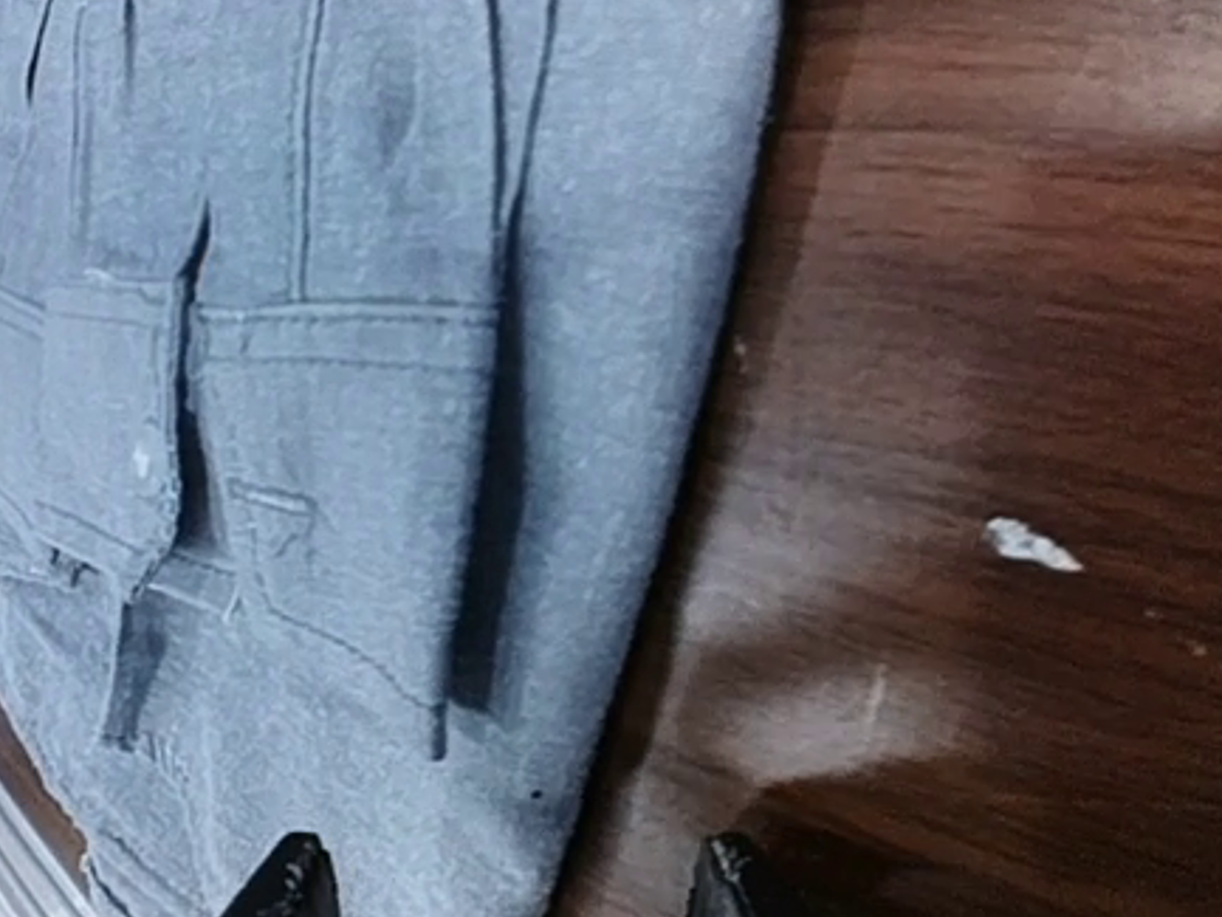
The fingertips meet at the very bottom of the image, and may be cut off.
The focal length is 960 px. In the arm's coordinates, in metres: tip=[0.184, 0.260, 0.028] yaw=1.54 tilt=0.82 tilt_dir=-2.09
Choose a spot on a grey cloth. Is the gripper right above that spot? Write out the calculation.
Grey cloth: at (357, 49)
Where the gripper would land: (621, 823)
Error right in the image ≈ -0.030 m
Error up in the image ≈ 0.093 m
Image right, in the arm's axes = (cos(yaw), sin(yaw)) = (cos(1.54), sin(1.54)) = (0.031, 1.000)
Image up, in the arm's axes = (-sin(yaw), cos(yaw)) = (-1.000, 0.031)
Move = error right · image right + error up · image up = -0.030 · (0.031, 1.000) + 0.093 · (-1.000, 0.031) = (-0.094, -0.027) m
New position = tip + move = (0.184, 0.260) + (-0.094, -0.027) = (0.090, 0.233) m
Length of the move = √((-0.094)² + (-0.027)²) = 0.098 m
Lined up (within 0.02 m)? 0.098 ≥ 0.02, so no
